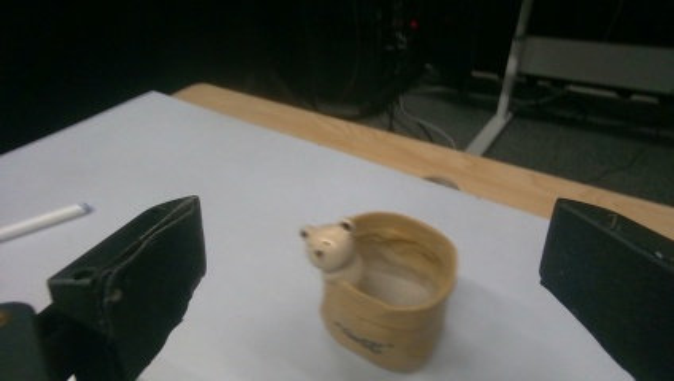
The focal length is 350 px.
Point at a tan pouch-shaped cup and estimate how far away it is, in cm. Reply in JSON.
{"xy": [382, 315], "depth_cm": 18.3}
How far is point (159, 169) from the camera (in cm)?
43.4
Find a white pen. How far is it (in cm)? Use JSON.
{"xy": [70, 211], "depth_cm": 36.4}
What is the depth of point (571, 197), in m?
0.353
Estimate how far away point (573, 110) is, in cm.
165.4
